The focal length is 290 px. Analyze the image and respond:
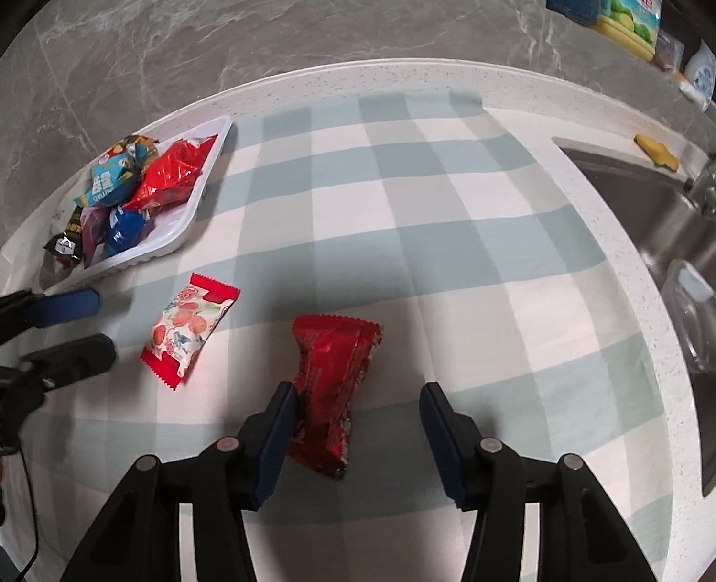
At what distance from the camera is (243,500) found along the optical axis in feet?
0.192

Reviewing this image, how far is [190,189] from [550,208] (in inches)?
11.04

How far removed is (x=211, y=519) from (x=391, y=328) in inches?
4.74

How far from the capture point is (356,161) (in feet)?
0.742

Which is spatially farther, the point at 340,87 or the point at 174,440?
the point at 340,87

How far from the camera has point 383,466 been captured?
0.115 metres

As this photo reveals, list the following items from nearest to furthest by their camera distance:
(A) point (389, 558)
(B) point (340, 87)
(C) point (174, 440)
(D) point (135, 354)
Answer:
1. (A) point (389, 558)
2. (C) point (174, 440)
3. (D) point (135, 354)
4. (B) point (340, 87)

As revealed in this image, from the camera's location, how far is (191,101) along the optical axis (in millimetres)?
253

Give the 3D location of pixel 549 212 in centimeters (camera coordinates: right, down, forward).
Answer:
(14.1, -6.1, 17.9)

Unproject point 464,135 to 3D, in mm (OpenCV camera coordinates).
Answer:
(101, -151, 241)

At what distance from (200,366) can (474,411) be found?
5.84 inches

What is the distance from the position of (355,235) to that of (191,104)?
0.279 metres

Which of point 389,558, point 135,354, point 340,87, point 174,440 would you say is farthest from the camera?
point 340,87

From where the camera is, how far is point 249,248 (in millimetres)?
189

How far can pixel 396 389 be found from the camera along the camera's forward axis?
13.3 centimetres

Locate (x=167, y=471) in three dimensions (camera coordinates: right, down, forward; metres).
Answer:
(-0.057, 0.052, 0.061)

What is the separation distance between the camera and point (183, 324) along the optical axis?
0.146 metres

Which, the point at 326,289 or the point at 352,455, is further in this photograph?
the point at 326,289

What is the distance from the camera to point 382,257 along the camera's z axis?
6.84 inches

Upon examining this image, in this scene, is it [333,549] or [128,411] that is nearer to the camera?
[333,549]

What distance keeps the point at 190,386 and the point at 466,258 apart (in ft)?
0.586

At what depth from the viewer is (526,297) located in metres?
0.151

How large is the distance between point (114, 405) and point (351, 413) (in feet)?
0.538
